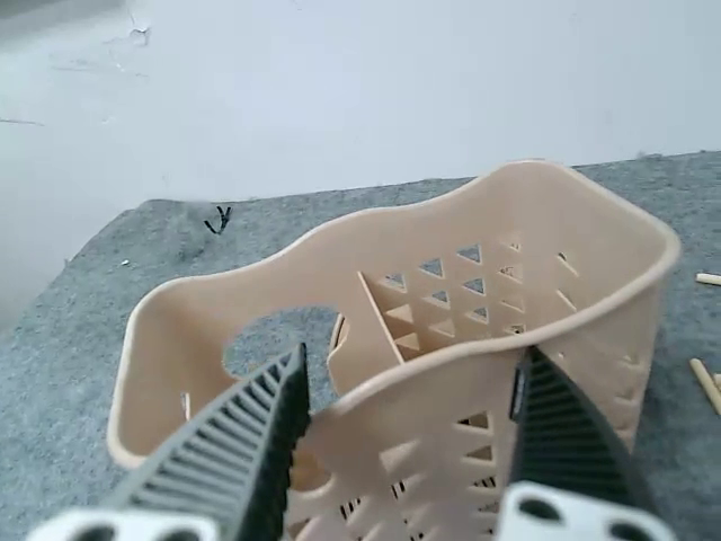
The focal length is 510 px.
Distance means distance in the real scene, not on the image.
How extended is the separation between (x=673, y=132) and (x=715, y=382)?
320mm

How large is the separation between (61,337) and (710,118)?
72.6cm

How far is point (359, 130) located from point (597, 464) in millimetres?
556

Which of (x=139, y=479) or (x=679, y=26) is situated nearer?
(x=139, y=479)

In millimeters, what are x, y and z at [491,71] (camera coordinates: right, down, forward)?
(141, -206, 531)

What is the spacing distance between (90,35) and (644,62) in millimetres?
598

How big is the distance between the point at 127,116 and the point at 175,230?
0.507 feet

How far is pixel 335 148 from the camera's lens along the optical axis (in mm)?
627

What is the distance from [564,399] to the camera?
10.6cm

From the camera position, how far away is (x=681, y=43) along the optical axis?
1.578ft

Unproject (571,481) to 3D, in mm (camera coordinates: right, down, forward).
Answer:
(35, 34, 83)

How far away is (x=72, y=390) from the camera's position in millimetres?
503

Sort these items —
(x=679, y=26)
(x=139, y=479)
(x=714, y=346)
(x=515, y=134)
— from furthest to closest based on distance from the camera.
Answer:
(x=515, y=134), (x=679, y=26), (x=714, y=346), (x=139, y=479)

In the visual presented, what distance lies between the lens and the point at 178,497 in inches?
3.21

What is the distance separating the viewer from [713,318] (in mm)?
365

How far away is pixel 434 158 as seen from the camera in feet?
2.01

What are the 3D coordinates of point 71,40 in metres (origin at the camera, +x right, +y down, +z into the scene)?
(-0.332, -0.269, 0.594)

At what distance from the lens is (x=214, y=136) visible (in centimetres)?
64.8

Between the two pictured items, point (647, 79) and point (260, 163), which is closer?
point (647, 79)

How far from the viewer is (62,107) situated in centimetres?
65.9

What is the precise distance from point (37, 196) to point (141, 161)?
0.21 m

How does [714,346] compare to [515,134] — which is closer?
[714,346]

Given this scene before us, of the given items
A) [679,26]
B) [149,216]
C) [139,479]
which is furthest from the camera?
[149,216]
